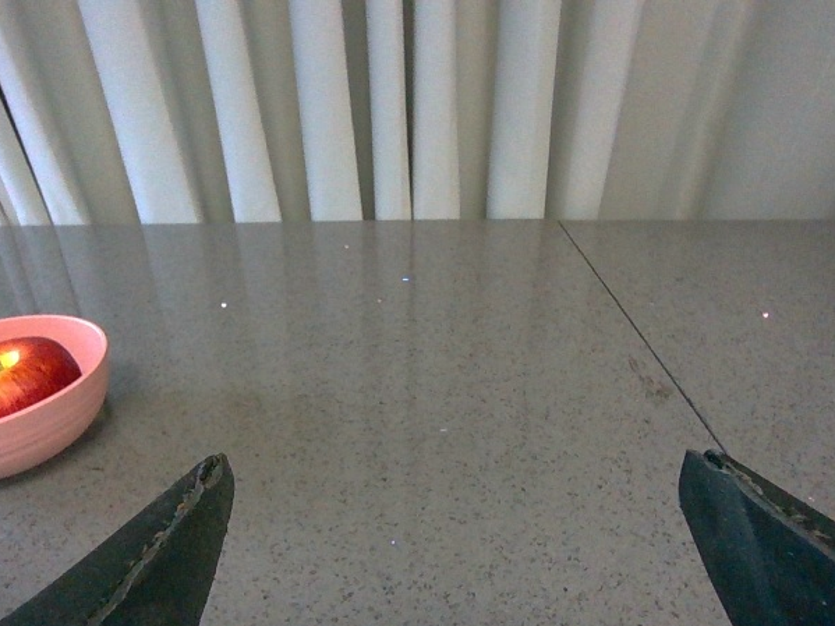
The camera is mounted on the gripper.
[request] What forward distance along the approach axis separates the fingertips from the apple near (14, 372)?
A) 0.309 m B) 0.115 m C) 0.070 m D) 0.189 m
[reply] D) 0.189 m
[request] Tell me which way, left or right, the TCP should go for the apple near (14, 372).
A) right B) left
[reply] B) left
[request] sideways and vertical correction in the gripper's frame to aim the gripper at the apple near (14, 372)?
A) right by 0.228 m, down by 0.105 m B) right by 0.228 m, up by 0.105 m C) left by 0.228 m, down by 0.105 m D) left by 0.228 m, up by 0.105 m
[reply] C) left by 0.228 m, down by 0.105 m
